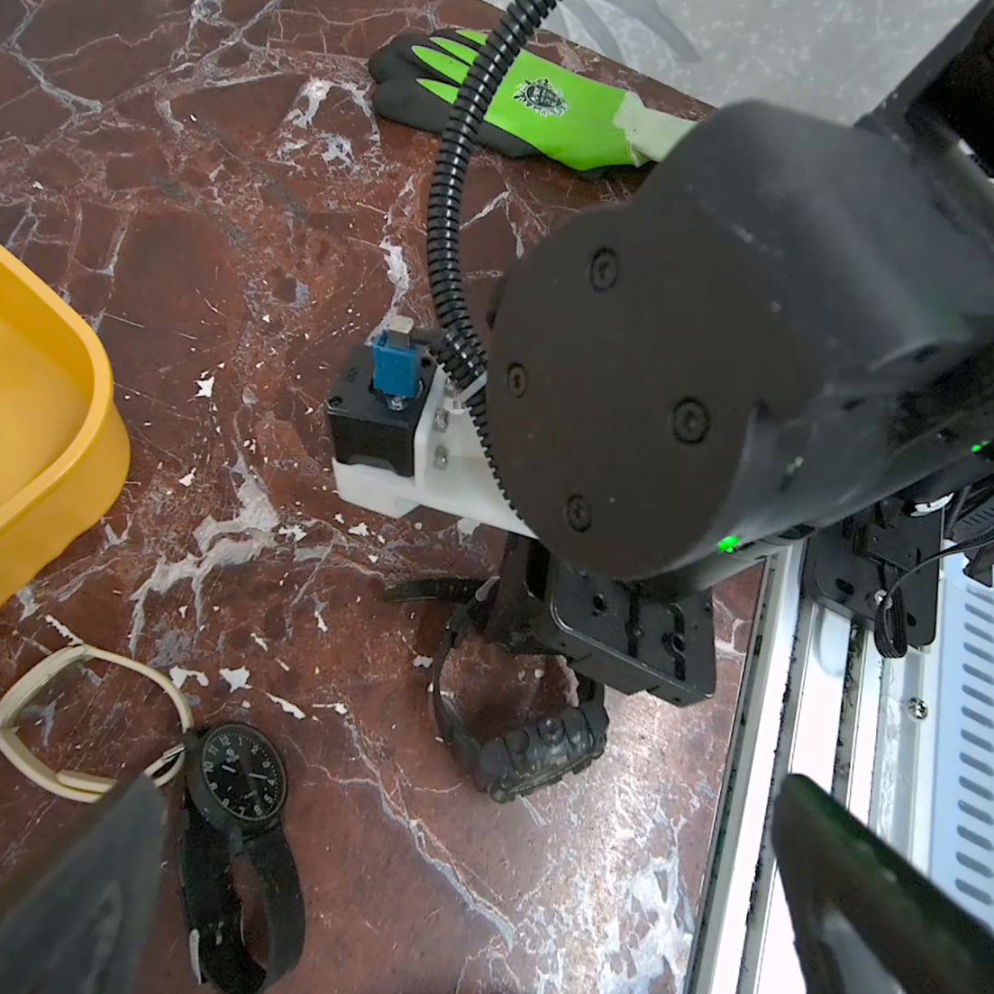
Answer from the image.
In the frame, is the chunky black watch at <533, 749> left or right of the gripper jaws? right
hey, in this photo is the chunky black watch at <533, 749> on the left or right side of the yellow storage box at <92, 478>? right
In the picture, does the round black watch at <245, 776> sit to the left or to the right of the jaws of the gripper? left
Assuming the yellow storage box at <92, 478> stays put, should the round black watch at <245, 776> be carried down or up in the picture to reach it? up
